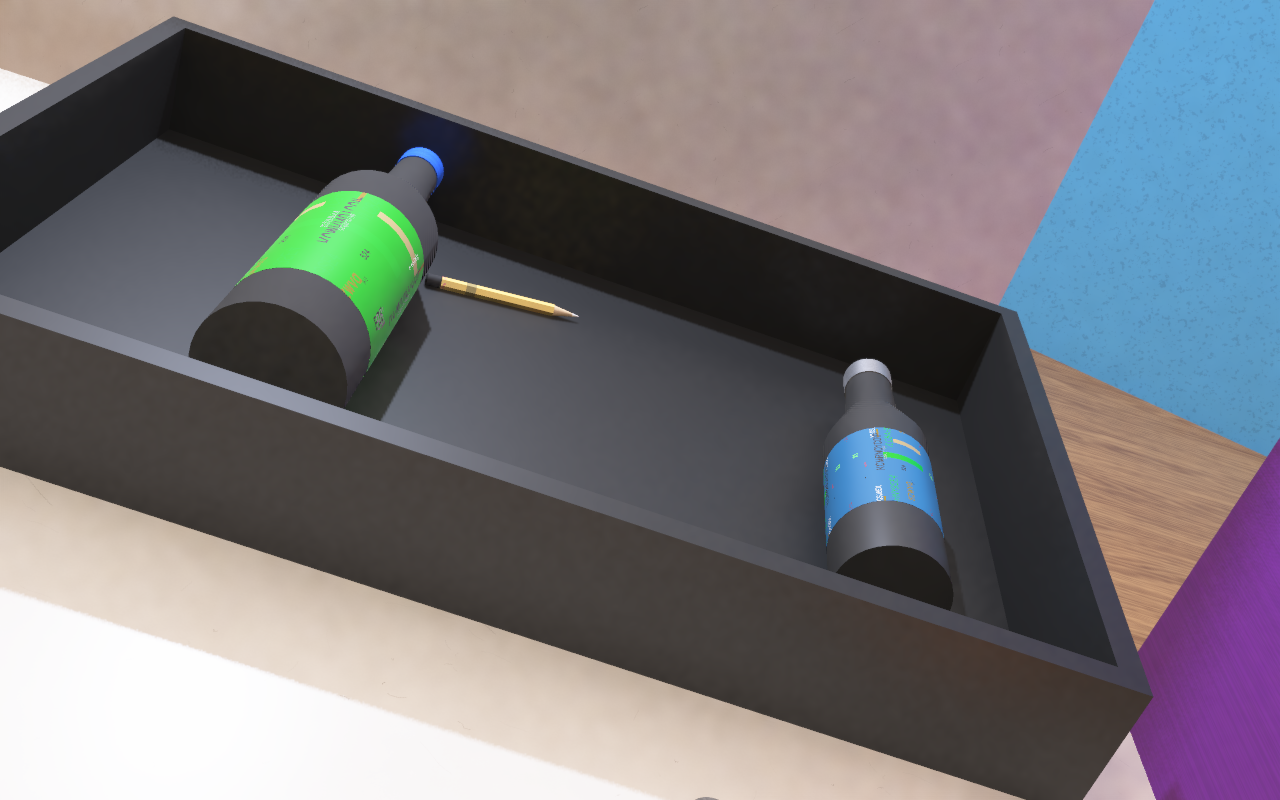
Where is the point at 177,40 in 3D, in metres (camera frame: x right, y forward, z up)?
(-0.299, 0.875, 0.232)

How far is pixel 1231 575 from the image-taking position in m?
1.02

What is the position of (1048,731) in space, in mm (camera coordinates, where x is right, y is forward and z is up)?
(180, 596, -146)

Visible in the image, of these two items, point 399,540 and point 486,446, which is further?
point 486,446

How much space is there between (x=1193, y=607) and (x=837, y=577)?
0.60 m

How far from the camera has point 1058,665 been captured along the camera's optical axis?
0.58 m

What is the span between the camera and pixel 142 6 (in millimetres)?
1015

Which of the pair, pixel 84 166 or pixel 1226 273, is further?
pixel 1226 273

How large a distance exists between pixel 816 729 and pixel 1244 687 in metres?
0.51

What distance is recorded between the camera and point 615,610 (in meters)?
0.59

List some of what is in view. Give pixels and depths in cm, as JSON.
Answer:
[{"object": "pencil", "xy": [495, 295], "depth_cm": 85.0}]

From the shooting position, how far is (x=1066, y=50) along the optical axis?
99.6 centimetres

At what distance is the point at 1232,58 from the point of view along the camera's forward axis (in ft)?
8.26

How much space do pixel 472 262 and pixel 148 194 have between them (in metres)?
0.20

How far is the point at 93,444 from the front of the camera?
1.880 ft

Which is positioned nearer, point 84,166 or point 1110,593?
point 1110,593

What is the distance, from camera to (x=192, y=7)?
1.01 m

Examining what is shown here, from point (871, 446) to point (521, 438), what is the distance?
0.19 metres
